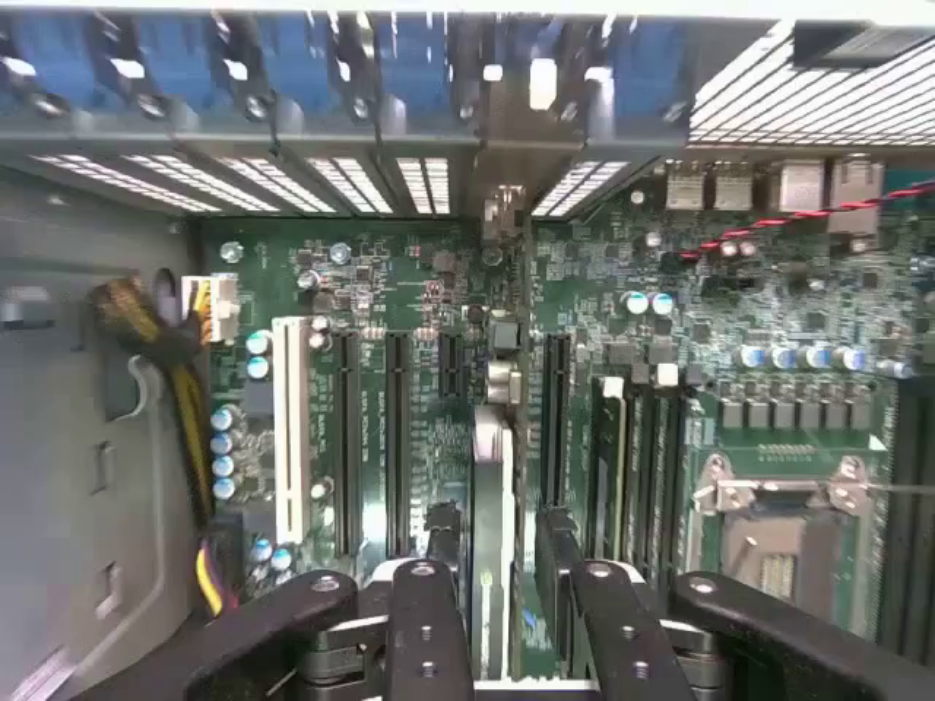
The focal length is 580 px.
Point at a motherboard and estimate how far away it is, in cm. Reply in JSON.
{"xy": [645, 371], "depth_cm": 21.5}
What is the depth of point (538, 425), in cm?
22.8
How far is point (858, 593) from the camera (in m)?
0.239
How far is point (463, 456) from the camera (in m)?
0.231
